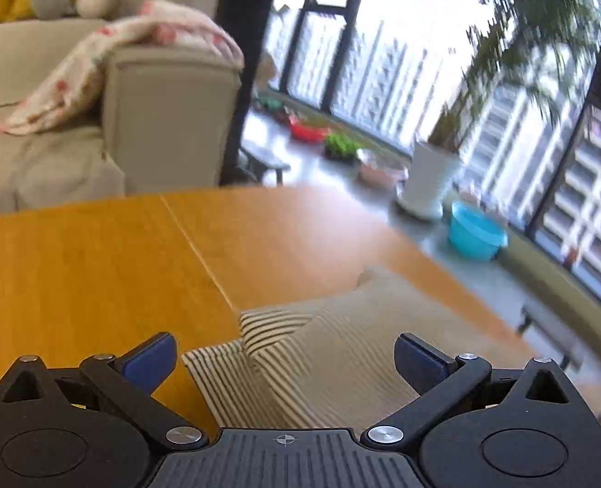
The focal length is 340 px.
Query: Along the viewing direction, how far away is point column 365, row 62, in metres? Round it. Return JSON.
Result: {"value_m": 2.46}
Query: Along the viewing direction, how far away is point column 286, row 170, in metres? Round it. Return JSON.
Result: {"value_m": 1.42}
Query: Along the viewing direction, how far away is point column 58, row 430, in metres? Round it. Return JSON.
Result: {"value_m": 0.05}
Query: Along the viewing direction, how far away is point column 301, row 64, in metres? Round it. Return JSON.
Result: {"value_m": 3.00}
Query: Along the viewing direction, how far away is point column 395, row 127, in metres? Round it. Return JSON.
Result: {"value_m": 2.45}
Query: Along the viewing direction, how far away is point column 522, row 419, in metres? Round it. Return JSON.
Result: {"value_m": 0.06}
